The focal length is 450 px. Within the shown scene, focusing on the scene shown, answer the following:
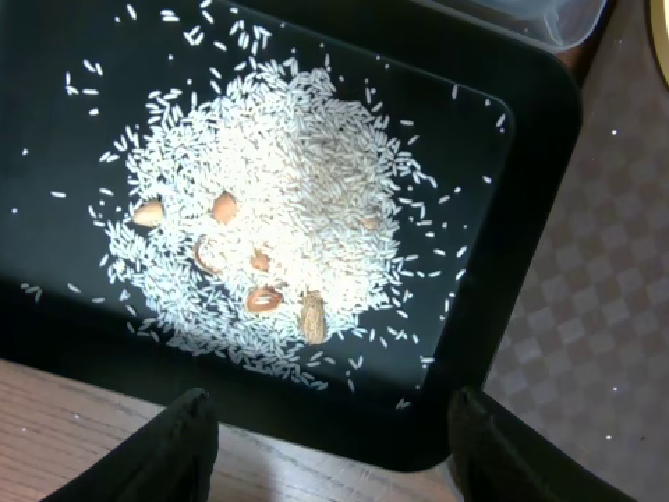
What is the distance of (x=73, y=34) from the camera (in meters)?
0.205

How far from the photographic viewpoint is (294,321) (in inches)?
8.86

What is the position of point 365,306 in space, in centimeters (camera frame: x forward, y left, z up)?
(22.7, -1.6, -2.8)

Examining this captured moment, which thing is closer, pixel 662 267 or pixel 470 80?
pixel 470 80

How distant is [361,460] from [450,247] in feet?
0.354

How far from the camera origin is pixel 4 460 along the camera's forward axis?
9.09 inches

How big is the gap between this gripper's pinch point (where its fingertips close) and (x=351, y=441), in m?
0.123

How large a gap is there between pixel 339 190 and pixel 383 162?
25mm

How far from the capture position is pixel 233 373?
227 millimetres

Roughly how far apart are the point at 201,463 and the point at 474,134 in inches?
7.48

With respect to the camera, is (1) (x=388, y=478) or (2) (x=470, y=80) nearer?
(2) (x=470, y=80)

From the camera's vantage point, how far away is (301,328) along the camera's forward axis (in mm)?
226

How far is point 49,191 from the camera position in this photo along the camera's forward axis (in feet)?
0.699

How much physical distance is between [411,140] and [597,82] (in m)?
0.095

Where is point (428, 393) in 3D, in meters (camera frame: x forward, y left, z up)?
(0.232, -0.048, -0.073)

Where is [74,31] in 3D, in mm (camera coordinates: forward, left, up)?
(205, 119, 101)

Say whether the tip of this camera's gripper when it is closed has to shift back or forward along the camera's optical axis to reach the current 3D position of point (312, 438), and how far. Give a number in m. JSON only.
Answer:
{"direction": "forward", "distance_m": 0.103}

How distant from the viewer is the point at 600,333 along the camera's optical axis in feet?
0.775

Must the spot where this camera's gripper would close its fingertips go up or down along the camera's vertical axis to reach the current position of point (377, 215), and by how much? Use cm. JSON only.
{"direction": "up", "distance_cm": 5.1}

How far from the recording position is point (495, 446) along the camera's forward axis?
7.2 cm

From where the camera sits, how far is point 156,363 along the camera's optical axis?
0.216 m

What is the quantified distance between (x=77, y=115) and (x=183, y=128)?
5.0 centimetres

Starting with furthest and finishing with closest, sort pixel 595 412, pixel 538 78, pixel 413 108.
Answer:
pixel 595 412, pixel 413 108, pixel 538 78

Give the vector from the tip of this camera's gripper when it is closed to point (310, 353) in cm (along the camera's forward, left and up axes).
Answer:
(13.4, 1.0, -1.8)

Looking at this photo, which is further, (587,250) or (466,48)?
(587,250)

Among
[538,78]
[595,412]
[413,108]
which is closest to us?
[538,78]
